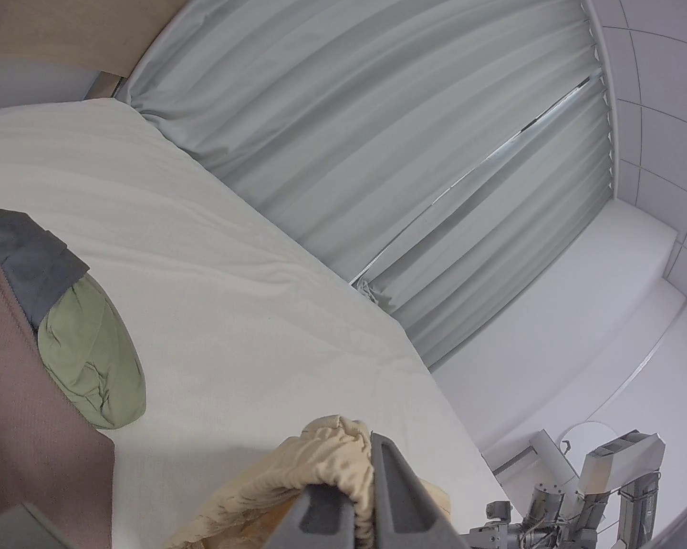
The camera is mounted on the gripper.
Prompt: What is the direct line distance between the surface at <236, 359> and the surface at <442, 135>? Use a full sentence.
Response: The surface at <236, 359> and the surface at <442, 135> sit about 129.4 cm from each other.

Prompt: need distance the surface at <275, 187> to the surface at <393, 152>
Use a full sentence.
Response: The vector from the surface at <275, 187> to the surface at <393, 152> has a length of 56.0 cm.

Prompt: What is the distance between the camera and the surface at <275, 187>? Use a full sentence.
Response: From the viewpoint of this photo, the surface at <275, 187> is 106.7 cm away.

Prompt: Which is farther away in this picture, the surface at <236, 359> or the surface at <425, 270>? Use a full sentence.
Response: Given the surface at <236, 359> and the surface at <425, 270>, the farther one from the lens is the surface at <425, 270>.

Prompt: How long would a straight line from the surface at <517, 427> to the surface at <425, 270> be? Use a full sentence.
Response: A straight line from the surface at <517, 427> to the surface at <425, 270> would be 177.3 cm long.

